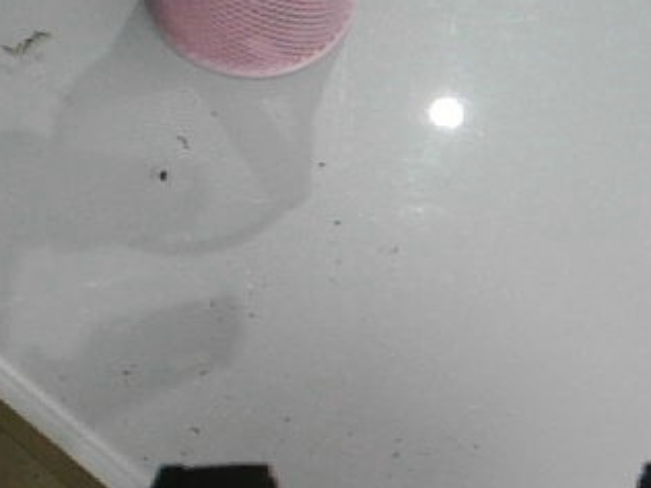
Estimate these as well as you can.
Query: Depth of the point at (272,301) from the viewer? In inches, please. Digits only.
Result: 14.1
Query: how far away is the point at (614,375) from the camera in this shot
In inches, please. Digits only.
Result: 13.9
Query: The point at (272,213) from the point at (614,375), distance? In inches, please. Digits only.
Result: 5.4
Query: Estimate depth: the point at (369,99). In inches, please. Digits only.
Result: 15.5
